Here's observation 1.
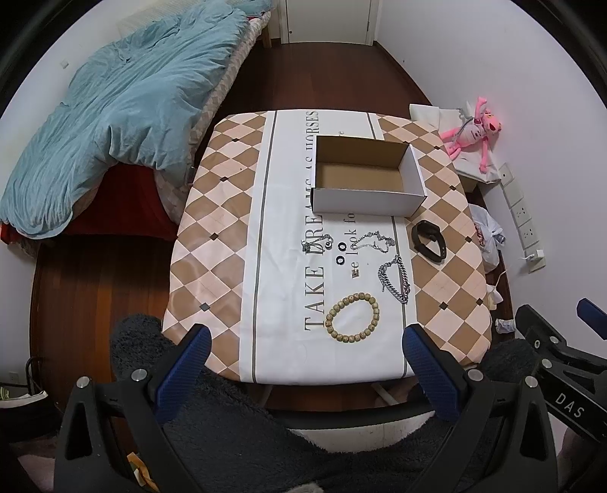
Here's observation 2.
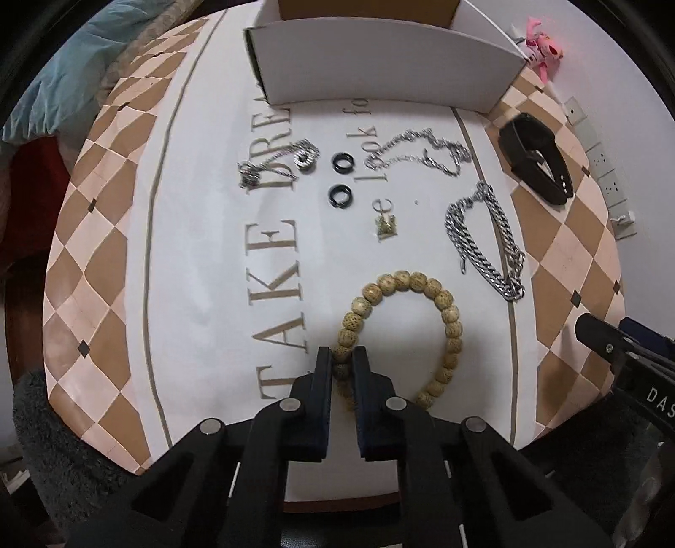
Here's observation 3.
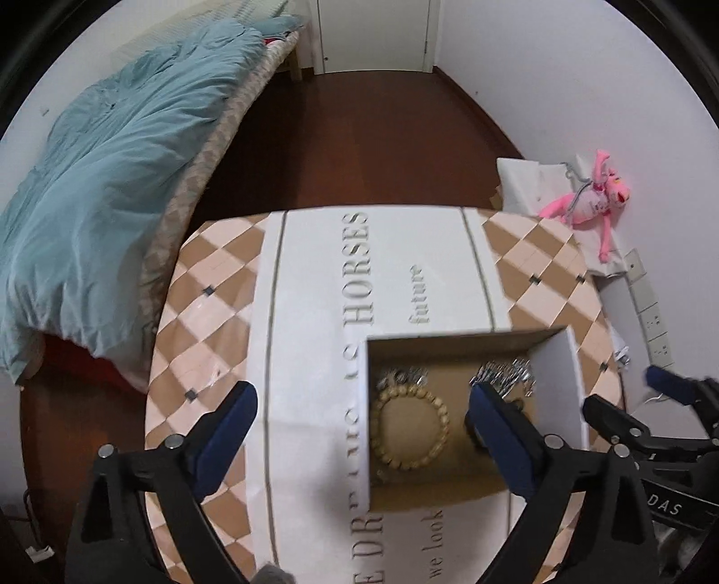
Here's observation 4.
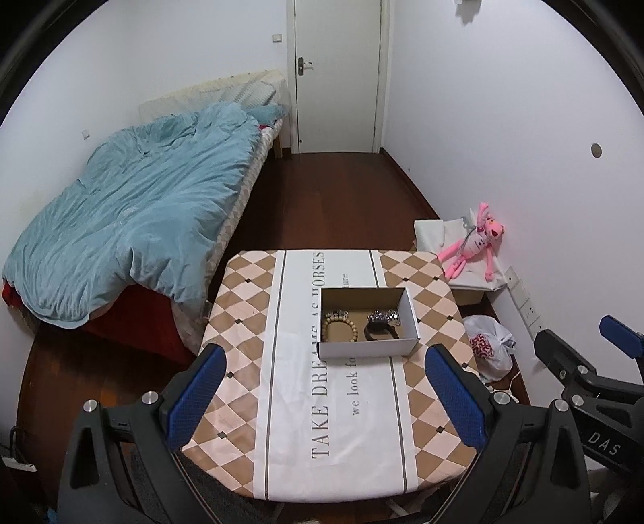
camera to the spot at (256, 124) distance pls Approx. 1.306 m.
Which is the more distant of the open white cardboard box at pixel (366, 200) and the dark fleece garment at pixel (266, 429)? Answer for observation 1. The open white cardboard box.
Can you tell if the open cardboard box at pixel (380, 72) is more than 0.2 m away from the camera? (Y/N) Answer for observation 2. N.
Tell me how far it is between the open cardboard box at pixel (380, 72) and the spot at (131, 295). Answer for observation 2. Approx. 0.217 m.
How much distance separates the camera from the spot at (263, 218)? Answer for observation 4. Approx. 1.534 m.
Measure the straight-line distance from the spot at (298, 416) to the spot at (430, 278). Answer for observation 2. Approx. 0.097 m.
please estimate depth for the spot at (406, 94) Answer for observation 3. Approx. 1.356 m.
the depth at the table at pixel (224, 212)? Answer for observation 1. Approx. 0.390 m.
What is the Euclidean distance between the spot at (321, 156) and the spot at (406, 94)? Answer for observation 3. Approx. 0.890 m.
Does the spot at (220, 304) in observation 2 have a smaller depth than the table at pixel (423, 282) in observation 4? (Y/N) Y.
